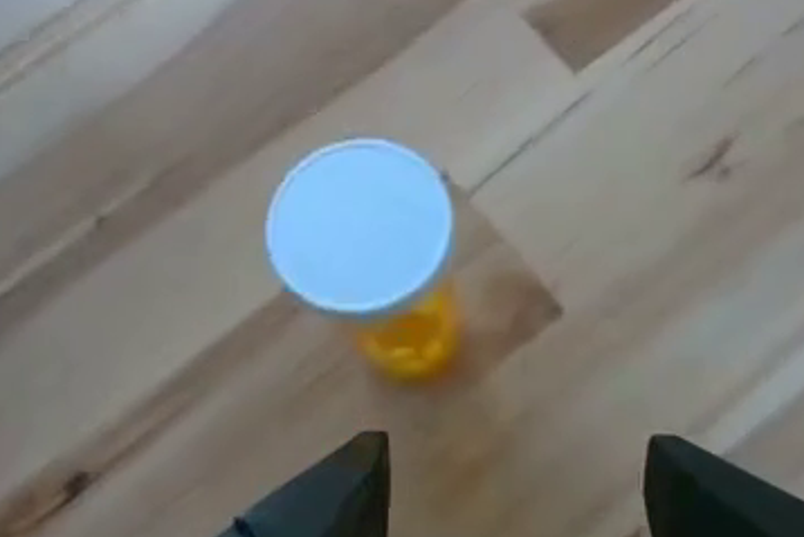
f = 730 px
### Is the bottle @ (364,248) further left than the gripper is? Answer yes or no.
yes

